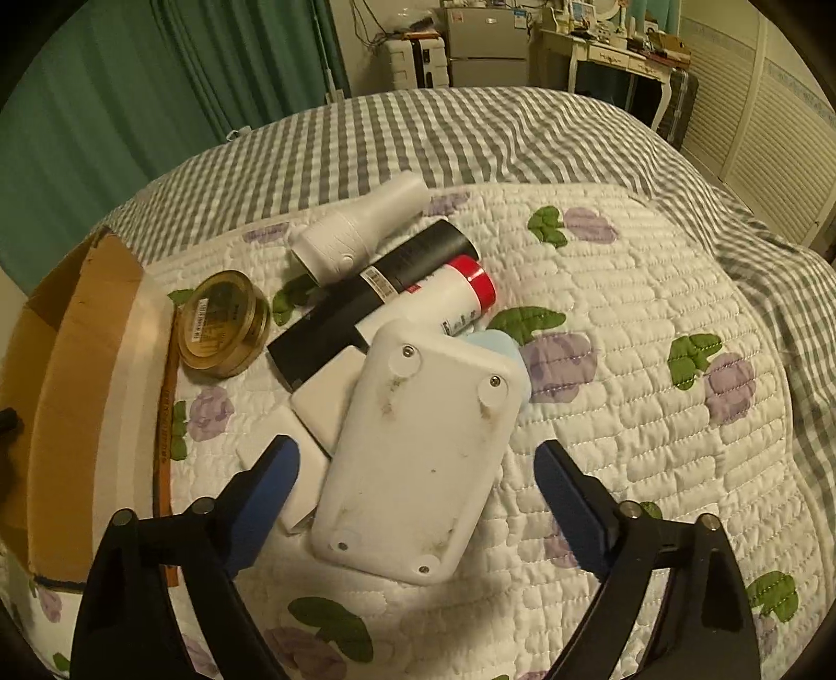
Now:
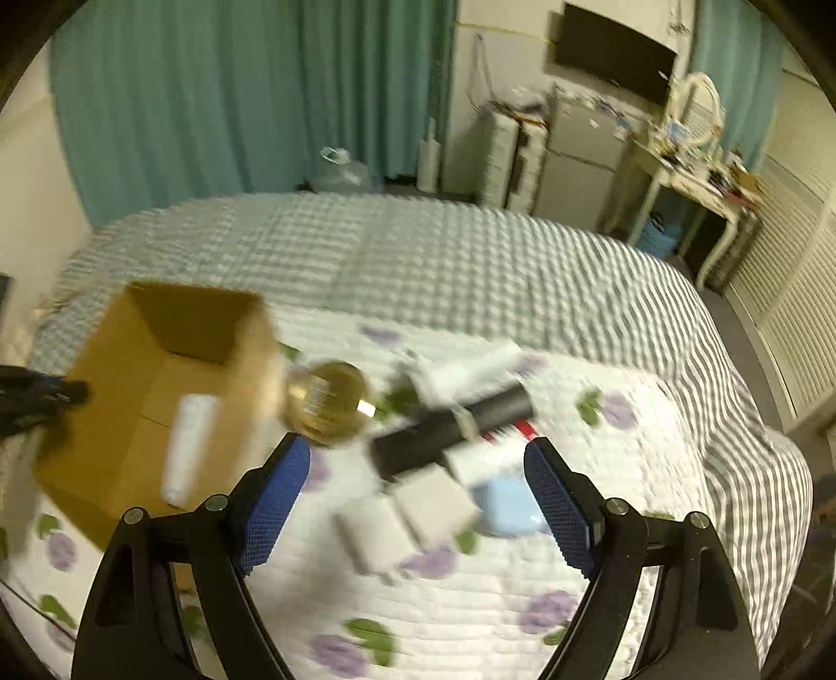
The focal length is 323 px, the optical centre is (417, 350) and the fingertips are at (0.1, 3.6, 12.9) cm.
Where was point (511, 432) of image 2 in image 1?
[445, 272]
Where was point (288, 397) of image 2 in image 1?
[177, 335]
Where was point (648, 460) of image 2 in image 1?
[652, 273]
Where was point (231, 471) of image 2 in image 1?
[101, 424]
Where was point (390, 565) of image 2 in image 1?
[308, 504]
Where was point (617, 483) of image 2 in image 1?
[621, 309]
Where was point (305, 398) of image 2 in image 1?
[190, 328]
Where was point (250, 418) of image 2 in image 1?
[117, 361]
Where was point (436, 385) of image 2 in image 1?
[318, 246]
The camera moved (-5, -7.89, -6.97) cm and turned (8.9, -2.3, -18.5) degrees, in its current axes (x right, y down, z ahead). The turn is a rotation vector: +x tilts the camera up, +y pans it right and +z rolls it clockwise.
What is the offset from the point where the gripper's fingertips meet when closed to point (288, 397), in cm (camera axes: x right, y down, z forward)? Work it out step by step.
Match in image 1: (177, 335)
Lens distortion: too large to triangulate
Depth by eye ≈ 27.3 cm
Right of the camera ≈ -11.7 cm
Down from the camera ≈ 4.3 cm
From the fingertips = (right, down, depth) - fingertips = (-11.7, 4.3, 27.3) - (0.1, 3.6, 12.9) = (-11.8, 0.7, 14.4) cm
If I closed now, would that point be between the fingertips? no
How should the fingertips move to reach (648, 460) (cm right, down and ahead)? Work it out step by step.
Match in image 1: (652, 273)
Lens distortion: too large to triangulate
Depth by eye ≈ 24.5 cm
Right of the camera ≈ 22.8 cm
Down from the camera ≈ 10.9 cm
From the fingertips = (right, down, depth) - fingertips = (22.8, 10.9, 24.5) - (0.1, 3.6, 12.9) = (22.7, 7.3, 11.6) cm
If I closed now, would that point be between the fingertips? no
